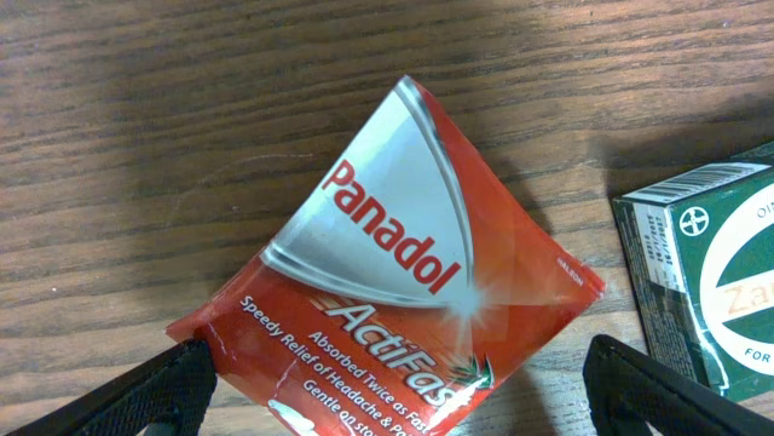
To decrease the gap between the red packet at (409, 288) and the green packet at (694, 219) by moving only the red packet at (409, 288), do I sweep it left or right in the image?
A: left
B: right
Answer: B
Which has less clearance from the photo's top edge, the green packet at (694, 219) or the red packet at (409, 288)?
A: the red packet
B: the green packet
Answer: B
If you stood beside the camera facing the same way as the lens, which side is the green packet at (694, 219) on, right or left?
A: right
B: left
Answer: A
